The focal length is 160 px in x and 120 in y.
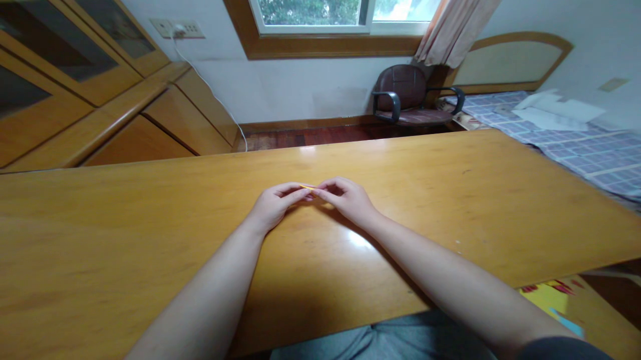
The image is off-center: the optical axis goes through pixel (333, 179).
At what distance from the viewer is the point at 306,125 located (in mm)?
1697

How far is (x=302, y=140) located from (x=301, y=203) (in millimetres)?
1451

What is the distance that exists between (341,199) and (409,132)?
76.41 inches

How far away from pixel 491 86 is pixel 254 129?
2.264m

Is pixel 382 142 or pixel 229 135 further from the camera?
pixel 229 135

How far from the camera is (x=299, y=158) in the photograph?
0.443m

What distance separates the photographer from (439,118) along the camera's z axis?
3.977 feet

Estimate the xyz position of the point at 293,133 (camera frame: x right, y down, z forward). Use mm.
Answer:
(-422, -653, 1658)

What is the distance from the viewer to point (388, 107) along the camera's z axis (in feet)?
4.431

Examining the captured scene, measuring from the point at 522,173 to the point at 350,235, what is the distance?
1.718ft

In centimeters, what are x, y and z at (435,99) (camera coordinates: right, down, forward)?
(91.7, -96.5, 140.6)

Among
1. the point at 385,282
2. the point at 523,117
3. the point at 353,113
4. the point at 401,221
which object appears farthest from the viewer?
the point at 353,113

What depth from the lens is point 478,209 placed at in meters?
0.345

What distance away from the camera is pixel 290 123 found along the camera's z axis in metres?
1.705

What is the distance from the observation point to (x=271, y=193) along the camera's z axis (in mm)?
276

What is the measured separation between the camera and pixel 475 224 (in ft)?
1.060

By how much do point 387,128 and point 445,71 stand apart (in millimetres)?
712

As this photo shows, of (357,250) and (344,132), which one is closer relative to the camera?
(357,250)

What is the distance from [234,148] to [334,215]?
5.047ft

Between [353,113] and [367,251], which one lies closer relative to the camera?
[367,251]

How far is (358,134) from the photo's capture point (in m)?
1.697

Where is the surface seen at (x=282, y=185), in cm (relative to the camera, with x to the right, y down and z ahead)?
(-9.3, 1.5, 28.9)

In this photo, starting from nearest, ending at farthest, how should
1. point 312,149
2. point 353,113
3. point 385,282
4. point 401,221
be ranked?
point 385,282 < point 401,221 < point 312,149 < point 353,113
